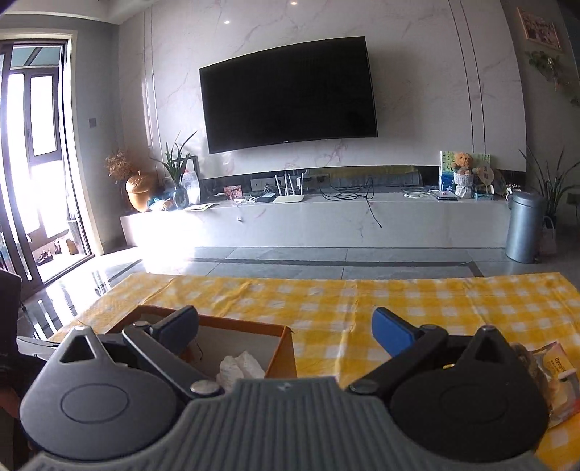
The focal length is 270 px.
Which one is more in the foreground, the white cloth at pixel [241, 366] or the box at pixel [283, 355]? box
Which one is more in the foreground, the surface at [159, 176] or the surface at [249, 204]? surface at [249, 204]
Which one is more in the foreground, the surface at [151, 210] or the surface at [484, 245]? surface at [484, 245]
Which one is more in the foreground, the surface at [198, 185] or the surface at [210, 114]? surface at [210, 114]
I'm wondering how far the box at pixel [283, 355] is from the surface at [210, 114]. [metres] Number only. 1.9
